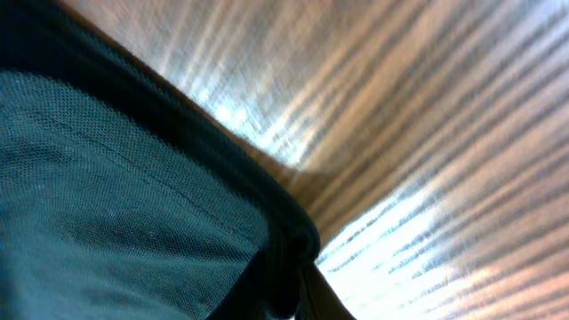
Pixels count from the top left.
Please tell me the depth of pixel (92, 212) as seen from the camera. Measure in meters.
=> 0.109 m
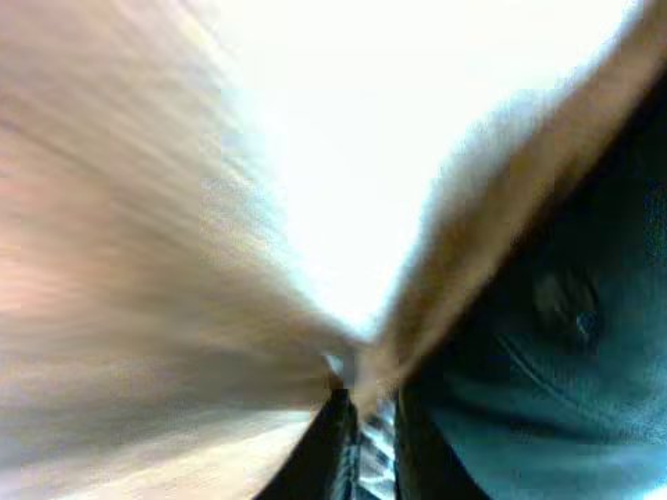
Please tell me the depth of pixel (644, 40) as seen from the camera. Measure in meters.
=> 0.065 m
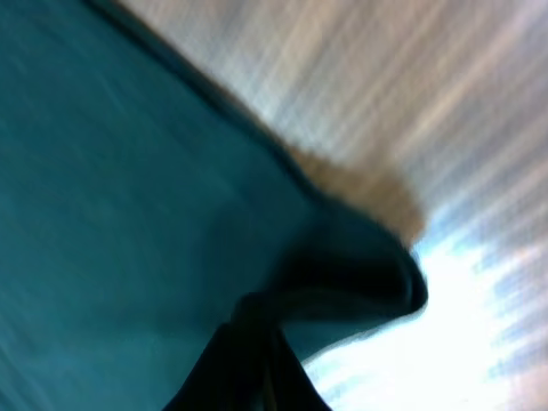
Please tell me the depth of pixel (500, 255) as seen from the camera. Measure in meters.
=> 0.098 m
